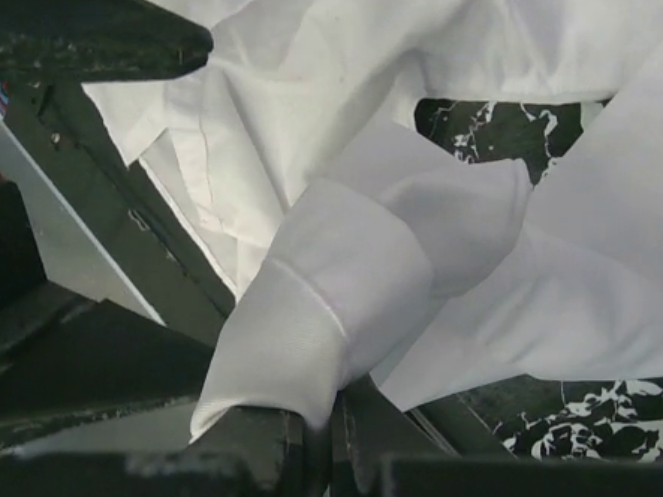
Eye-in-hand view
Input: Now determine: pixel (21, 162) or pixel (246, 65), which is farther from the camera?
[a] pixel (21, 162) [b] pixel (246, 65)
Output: [a] pixel (21, 162)
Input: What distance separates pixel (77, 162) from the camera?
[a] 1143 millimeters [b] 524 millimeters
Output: [b] 524 millimeters
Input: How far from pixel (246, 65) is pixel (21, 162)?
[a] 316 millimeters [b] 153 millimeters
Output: [a] 316 millimeters
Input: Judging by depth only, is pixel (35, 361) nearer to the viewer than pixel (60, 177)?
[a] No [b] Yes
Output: [b] Yes
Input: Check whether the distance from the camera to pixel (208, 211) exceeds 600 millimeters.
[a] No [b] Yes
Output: [a] No
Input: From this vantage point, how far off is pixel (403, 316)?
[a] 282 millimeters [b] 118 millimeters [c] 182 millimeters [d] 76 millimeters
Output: [b] 118 millimeters
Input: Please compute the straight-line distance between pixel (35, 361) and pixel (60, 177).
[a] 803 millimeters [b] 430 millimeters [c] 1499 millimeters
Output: [b] 430 millimeters
